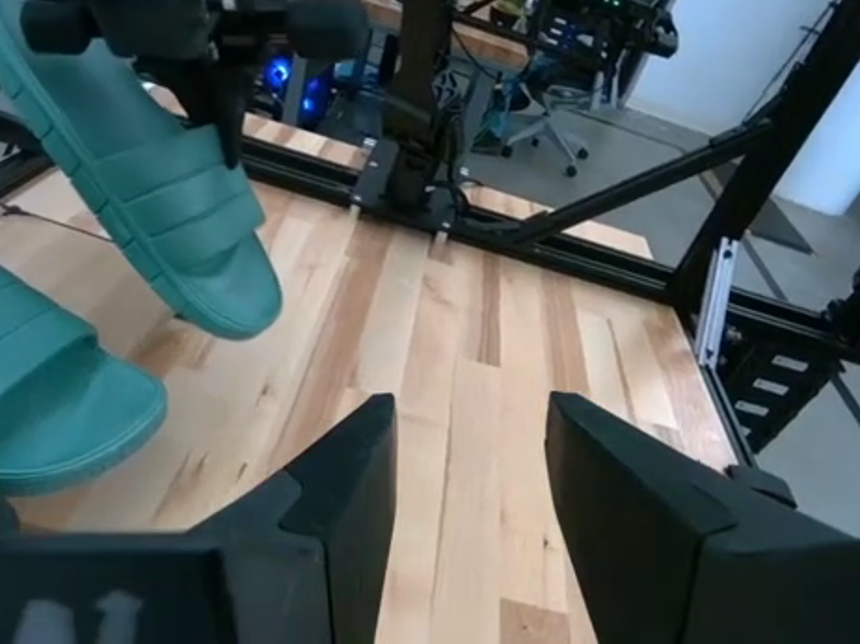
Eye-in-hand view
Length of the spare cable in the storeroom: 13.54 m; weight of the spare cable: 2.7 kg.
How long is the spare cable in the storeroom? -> 13.54 m
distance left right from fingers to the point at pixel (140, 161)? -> Left 16.9 cm.
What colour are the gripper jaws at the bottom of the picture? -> The gripper jaws are black.
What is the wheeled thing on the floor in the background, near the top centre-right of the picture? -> An office chair base
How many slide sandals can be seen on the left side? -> Two
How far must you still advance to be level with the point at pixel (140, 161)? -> Approximately 24.9 cm.
